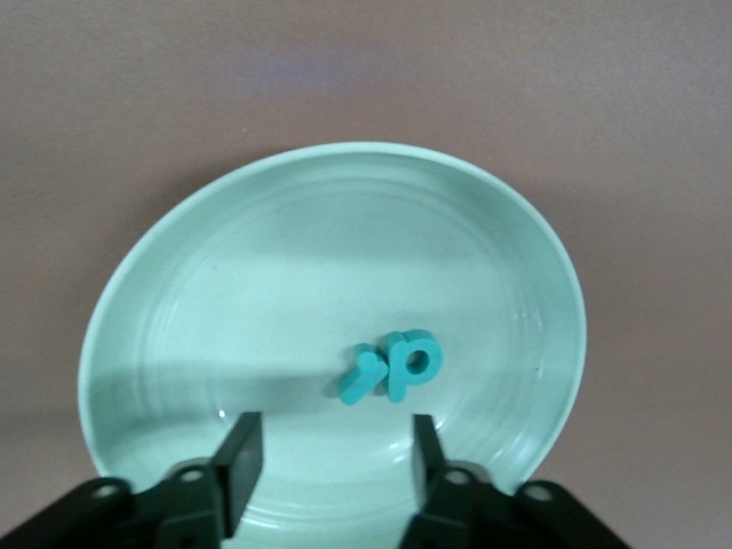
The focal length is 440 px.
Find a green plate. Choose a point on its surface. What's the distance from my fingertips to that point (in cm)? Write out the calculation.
Where the fingertips would meet: pixel (339, 437), depth ≈ 16.4 cm
Green plate: pixel (229, 251), depth ≈ 16.5 cm
Ahead = object depth - fingertip depth = 16.5 - 16.4 = 0.1 cm
Right of the fingertips ≈ -4.1 cm
Down from the fingertips ≈ -6.9 cm
Total distance = √(ahead² + right² + down²) = √(0.1² + (-4.1)² + (-6.9)²) = 8.0 cm
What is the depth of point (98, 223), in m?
0.157
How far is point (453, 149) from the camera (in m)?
0.174
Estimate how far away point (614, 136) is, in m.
0.186
